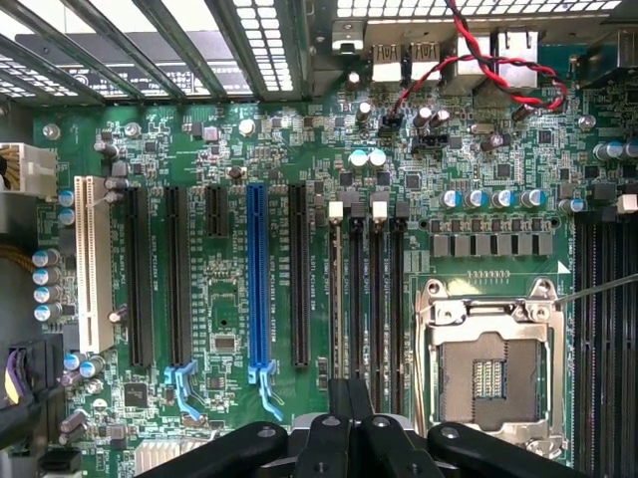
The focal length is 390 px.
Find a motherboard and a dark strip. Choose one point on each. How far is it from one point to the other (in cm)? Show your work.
Motherboard: at (249, 254), depth ≈ 19.6 cm
Dark strip: at (136, 198), depth ≈ 19.3 cm
Offset across the image ≈ 6.2 cm
Depth offset = 19.6 - 19.3 = 0.3 cm
Distance = √(offset across the image² + depth offset²) = √(6.2² + 0.3²) = 6.2 cm
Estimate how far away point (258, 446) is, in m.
0.09
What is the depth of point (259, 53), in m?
0.14
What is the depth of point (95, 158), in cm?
20.0
